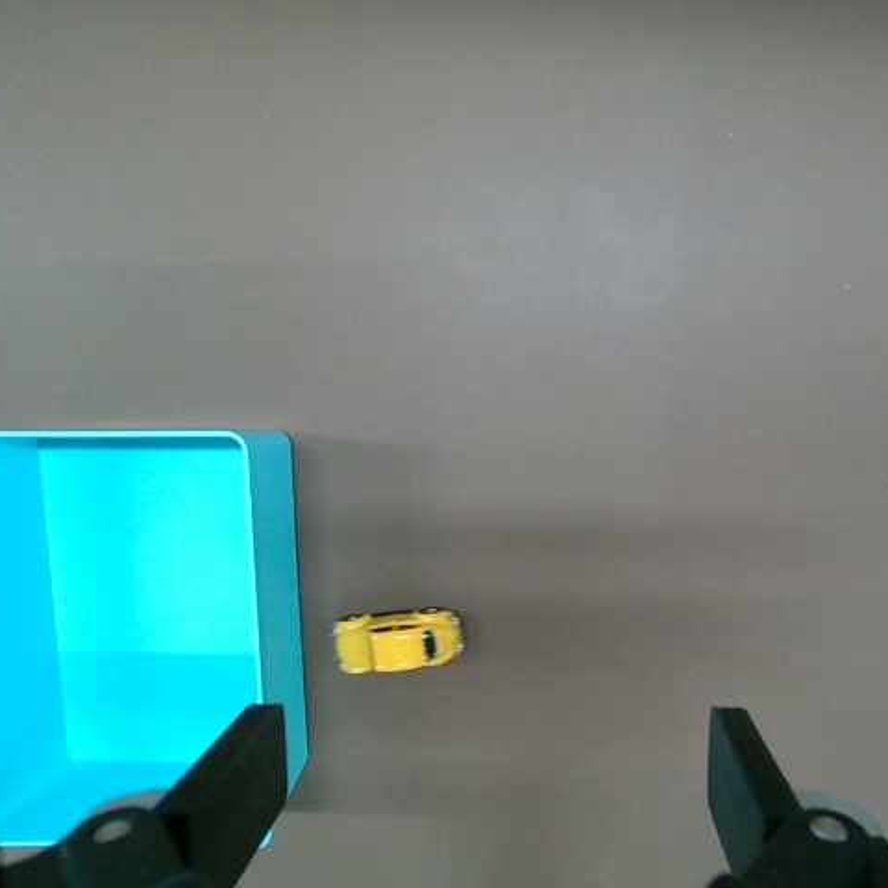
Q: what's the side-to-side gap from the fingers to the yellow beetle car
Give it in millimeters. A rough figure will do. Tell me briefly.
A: Should be 106 millimeters left.
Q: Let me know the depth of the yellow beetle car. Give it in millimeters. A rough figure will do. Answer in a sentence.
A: It's roughly 561 millimeters from the lens.
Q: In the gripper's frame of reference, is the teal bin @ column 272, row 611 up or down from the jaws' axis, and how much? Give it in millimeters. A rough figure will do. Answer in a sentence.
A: Go 96 millimeters down.
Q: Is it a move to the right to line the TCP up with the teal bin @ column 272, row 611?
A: No.
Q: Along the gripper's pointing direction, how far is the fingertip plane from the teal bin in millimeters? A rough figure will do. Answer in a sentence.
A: I'd say 384 millimeters.
